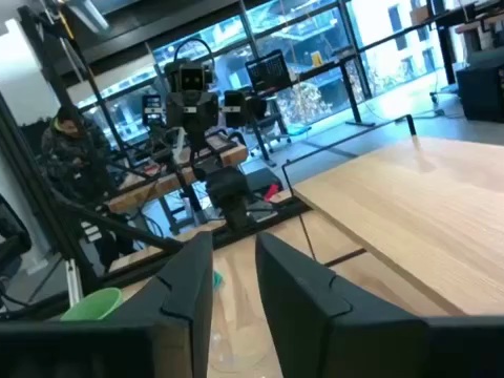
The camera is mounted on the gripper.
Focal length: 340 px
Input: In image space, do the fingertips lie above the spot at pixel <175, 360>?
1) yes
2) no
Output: 1)
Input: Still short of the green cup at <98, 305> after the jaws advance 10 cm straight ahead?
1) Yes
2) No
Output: 1)
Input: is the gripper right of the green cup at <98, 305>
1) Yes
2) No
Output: 1)
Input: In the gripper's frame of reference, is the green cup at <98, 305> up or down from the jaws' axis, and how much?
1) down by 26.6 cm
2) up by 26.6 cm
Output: 1)
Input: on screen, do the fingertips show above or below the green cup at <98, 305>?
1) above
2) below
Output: 1)
